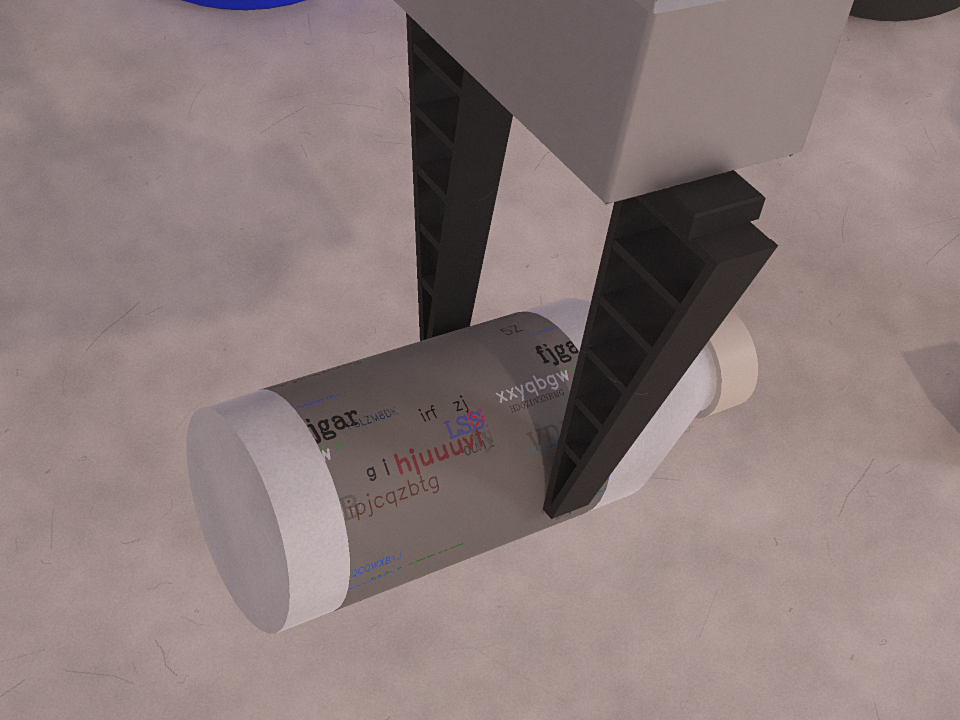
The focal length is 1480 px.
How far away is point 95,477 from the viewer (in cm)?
53.6

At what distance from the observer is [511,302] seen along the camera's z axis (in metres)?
0.59

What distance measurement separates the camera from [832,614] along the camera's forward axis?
0.51m

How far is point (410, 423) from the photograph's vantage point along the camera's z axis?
338 millimetres

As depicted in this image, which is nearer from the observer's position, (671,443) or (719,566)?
(671,443)

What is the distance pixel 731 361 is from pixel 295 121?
1.048ft

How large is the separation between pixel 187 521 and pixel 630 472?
0.21 m

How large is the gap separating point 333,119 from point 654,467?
1.086 feet

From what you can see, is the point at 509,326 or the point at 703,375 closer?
the point at 509,326

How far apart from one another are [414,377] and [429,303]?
4.2 centimetres

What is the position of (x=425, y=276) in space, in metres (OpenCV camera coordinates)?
(-0.014, -0.021, 0.380)

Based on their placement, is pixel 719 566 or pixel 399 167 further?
pixel 399 167

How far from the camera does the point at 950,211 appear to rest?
0.64 metres

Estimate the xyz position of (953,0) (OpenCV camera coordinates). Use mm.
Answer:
(227, -172, 711)

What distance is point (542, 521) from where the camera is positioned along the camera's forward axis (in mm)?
365

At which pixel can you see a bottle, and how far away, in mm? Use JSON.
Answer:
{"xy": [415, 459], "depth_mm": 336}

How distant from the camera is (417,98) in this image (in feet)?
1.17

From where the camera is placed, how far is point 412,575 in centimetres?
34.9
